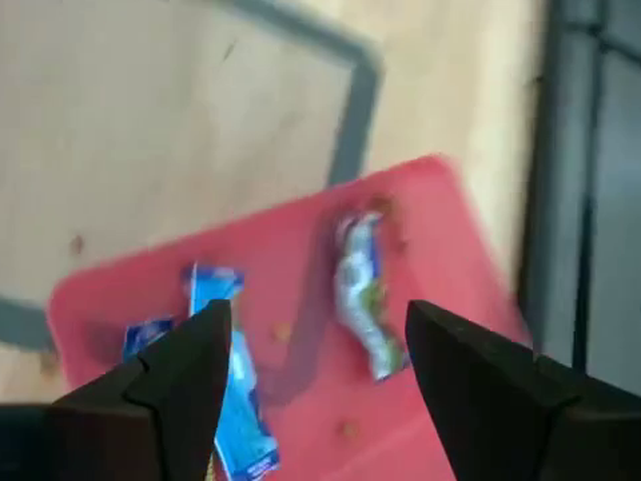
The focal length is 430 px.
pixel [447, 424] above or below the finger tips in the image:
below
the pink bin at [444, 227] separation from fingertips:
26.1 cm
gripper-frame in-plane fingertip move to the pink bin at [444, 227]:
11.9 cm to the right, 5.2 cm down
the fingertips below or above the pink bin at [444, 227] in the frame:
below
